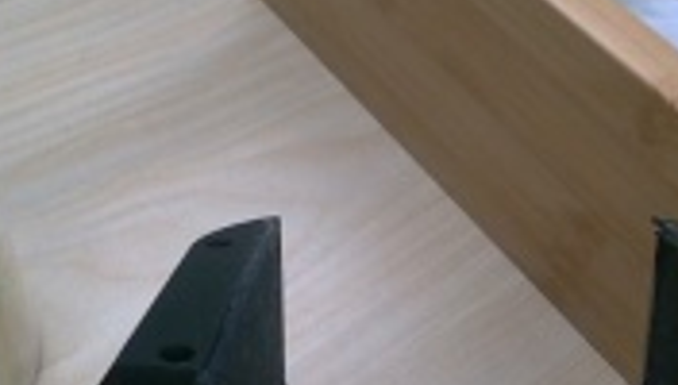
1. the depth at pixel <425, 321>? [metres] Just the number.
0.203
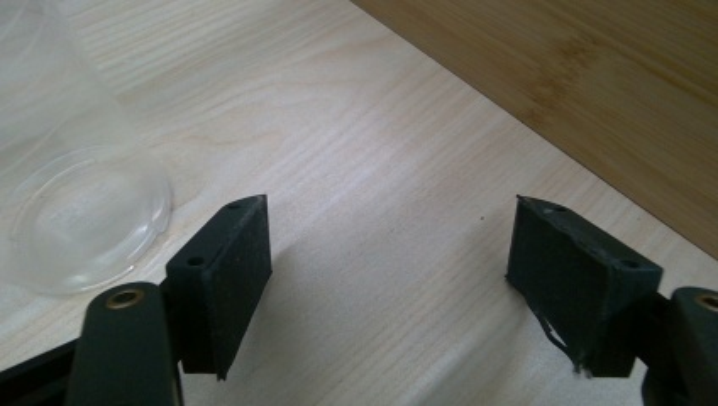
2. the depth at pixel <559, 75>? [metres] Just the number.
0.110
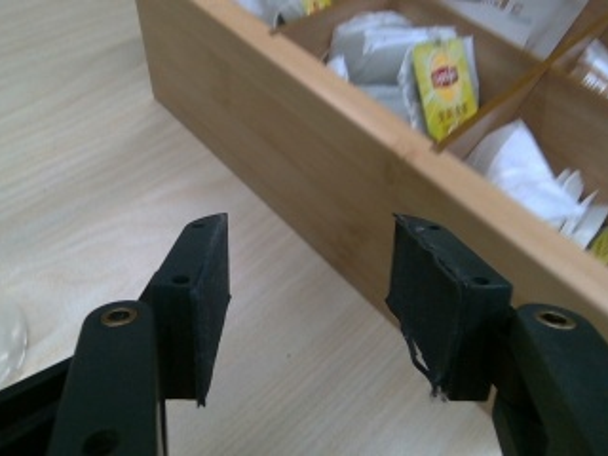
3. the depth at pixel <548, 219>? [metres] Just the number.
0.130
